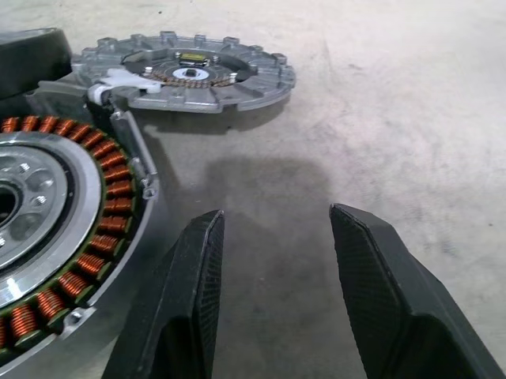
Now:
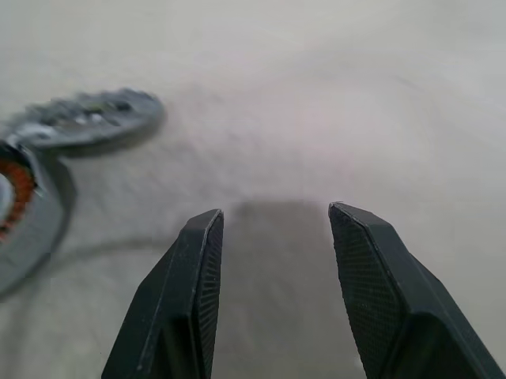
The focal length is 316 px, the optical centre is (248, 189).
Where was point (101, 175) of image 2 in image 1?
[211, 161]
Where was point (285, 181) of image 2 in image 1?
[491, 209]
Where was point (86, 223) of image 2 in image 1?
hidden
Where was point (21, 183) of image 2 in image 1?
[113, 166]
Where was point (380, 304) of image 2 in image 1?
on the gripper
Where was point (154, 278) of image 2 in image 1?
on the gripper
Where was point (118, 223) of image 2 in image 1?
[256, 246]
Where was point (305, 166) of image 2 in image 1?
out of view
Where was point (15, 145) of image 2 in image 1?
[100, 102]
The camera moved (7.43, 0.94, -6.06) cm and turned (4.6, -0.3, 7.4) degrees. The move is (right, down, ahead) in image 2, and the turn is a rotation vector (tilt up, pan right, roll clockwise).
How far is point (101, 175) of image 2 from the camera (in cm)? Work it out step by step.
In image 1: (211, 161)
Lens distortion: small
Without the rotation = (211, 161) rotated by (-4.6, 0.3, -7.4) degrees = (211, 191)
Parallax in x = 211 - 101 = 110 px
Pixels from centre = 211 - 248 = -37 px
Depth = (focal length · move right - pixels from centre · move ahead) / parallax = (316 · 7.43 - (-37) · (-6.06)) / 110 = (2347.88 - 224.22) / 110 = 2123.66 / 110 = 19.3 cm
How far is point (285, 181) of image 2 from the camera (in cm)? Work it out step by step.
In image 1: (491, 209)
Lens distortion: small
Without the rotation = (491, 209) rotated by (-4.6, 0.3, -7.4) degrees = (497, 203)
Parallax in x = 497 - 285 = 212 px
Pixels from centre = 497 - 248 = 249 px
Depth = (focal length · move right - pixels from centre · move ahead) / parallax = (316 · 7.43 - 249 · (-6.06)) / 212 = (2347.88 - (-1508.94)) / 212 = 3856.82 / 212 = 18.2 cm
